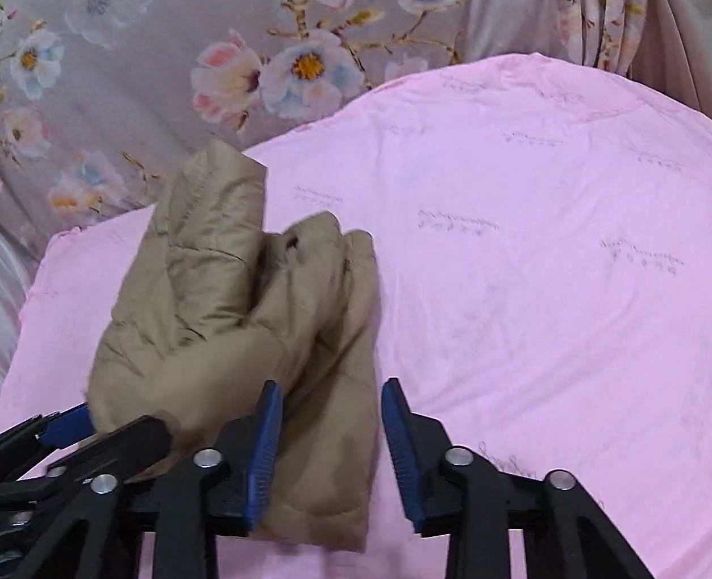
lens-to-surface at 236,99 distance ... 64.7 centimeters
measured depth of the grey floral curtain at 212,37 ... 51.9 centimeters
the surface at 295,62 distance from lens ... 61.0 centimeters
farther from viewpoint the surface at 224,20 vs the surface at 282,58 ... the surface at 282,58
